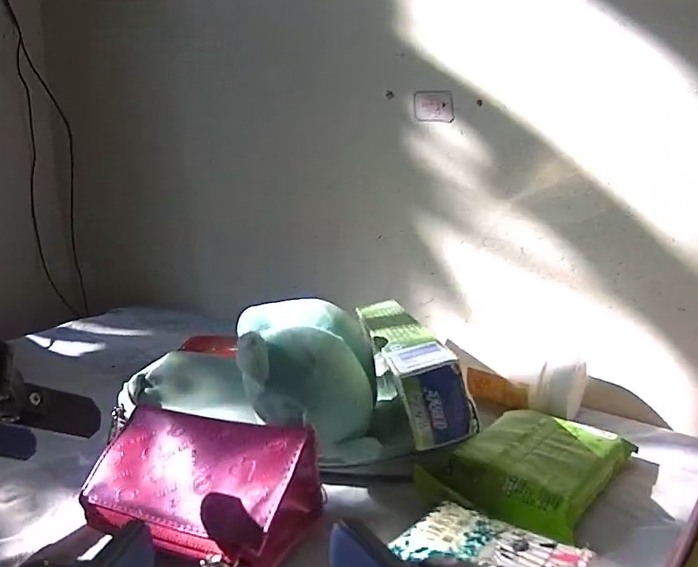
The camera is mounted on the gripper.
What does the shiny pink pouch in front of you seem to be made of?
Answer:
Leather or imitation leather
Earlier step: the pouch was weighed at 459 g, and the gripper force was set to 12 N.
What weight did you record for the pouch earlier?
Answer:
459 g
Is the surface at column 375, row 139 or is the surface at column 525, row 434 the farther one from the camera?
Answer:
The surface at column 375, row 139
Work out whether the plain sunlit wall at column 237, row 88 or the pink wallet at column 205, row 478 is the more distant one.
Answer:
The plain sunlit wall
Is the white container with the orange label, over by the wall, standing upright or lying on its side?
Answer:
It is lying on its side.
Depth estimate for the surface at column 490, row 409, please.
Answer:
About 401mm
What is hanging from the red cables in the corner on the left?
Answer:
The cables are black, not red, and nothing is seen hanging from them.
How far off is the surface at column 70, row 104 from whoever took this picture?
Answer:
About 680mm
